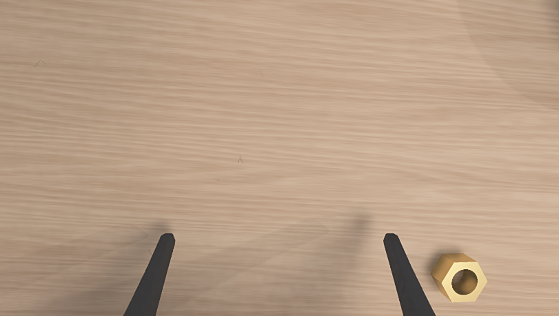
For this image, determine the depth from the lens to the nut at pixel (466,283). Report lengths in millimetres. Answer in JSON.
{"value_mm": 155}

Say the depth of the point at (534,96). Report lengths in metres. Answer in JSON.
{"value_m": 0.153}

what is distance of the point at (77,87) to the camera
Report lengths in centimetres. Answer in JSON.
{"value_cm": 13.7}

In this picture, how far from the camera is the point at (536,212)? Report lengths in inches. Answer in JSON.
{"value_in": 6.2}

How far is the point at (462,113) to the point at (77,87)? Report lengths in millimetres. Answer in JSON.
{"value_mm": 174}

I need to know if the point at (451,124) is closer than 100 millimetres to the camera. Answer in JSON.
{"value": false}

